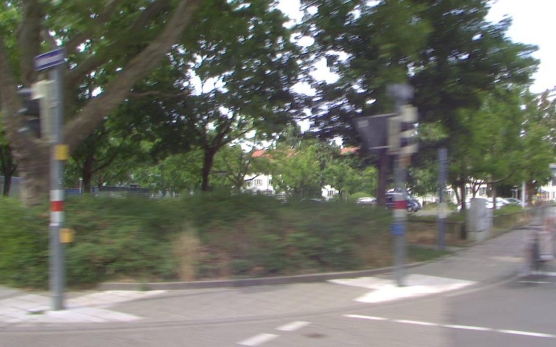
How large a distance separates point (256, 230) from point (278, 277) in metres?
2.05

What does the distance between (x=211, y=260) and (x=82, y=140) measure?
368 centimetres

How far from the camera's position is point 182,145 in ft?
69.3

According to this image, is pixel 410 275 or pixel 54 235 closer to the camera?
pixel 54 235

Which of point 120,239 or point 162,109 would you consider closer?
point 120,239

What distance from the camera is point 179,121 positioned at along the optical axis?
69.4ft

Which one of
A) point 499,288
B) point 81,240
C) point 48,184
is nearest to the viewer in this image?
point 499,288

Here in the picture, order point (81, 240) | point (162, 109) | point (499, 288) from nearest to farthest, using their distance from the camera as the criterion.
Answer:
1. point (499, 288)
2. point (81, 240)
3. point (162, 109)

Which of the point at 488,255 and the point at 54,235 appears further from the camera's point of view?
the point at 488,255

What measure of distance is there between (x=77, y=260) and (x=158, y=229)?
1.85m

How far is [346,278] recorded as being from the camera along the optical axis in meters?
9.06

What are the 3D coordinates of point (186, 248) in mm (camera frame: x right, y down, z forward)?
(-1603, 1284, 8635)

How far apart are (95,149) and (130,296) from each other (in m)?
19.3

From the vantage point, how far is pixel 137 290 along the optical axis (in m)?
8.22

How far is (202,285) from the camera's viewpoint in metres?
8.30

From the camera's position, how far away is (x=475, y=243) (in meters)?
15.1

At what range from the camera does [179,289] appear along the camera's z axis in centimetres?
825

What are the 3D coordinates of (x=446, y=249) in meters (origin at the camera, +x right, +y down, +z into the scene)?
(4.66, 2.02, 12.80)

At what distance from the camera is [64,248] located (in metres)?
7.27

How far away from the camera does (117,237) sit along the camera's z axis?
9050 millimetres

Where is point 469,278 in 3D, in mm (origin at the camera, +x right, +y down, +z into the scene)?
(3928, 2052, 9371)

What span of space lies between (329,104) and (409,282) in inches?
446

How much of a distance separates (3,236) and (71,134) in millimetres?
2266
